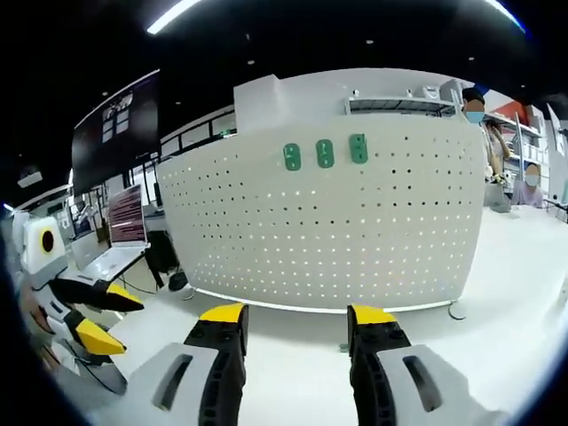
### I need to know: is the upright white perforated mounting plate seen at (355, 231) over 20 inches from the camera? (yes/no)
no

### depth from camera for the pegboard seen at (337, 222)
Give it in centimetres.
about 30 centimetres

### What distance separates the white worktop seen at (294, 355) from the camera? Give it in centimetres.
about 26 centimetres

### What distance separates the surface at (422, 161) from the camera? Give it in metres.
about 0.23 metres

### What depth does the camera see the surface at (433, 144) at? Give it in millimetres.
about 216 millimetres

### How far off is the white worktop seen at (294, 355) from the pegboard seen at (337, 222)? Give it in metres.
about 0.24 metres

